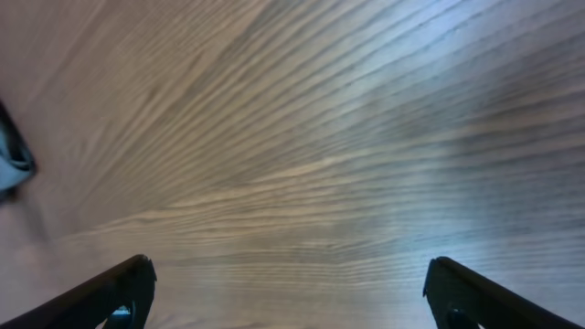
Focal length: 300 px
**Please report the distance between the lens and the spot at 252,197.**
around 11.0 in

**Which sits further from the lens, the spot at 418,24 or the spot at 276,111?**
the spot at 276,111

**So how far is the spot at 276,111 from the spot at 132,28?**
around 6.9 in

